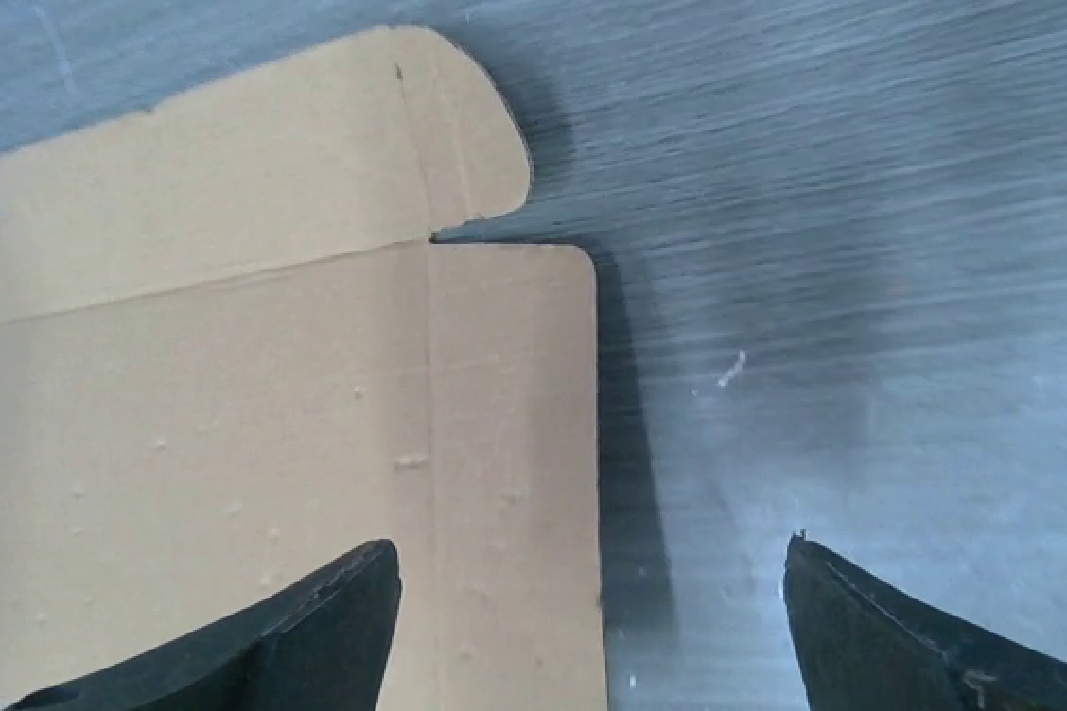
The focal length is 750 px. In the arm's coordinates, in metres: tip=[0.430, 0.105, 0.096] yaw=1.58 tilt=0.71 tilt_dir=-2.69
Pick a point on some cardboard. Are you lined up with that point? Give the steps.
Cardboard: at (258, 379)
Going straight down, the gripper lands at: (681, 460)
Error right in the picture ≈ -0.145 m
Error up in the picture ≈ 0.020 m
Picture right, in the arm's axes = (cos(yaw), sin(yaw)) = (cos(1.58), sin(1.58)) = (-0.009, 1.000)
Picture up, in the arm's axes = (-sin(yaw), cos(yaw)) = (-1.000, -0.009)
Move = error right × picture right + error up × picture up = -0.145 × (-0.009, 1.000) + 0.020 × (-1.000, -0.009) = (-0.019, -0.145) m
Goal = tip + move = (0.430, 0.105) + (-0.019, -0.145) = (0.411, -0.040) m
Length of the move = √((-0.019)² + (-0.145)²) = 0.146 m
Lined up (within 0.02 m)? 0.146 ≥ 0.02, so no
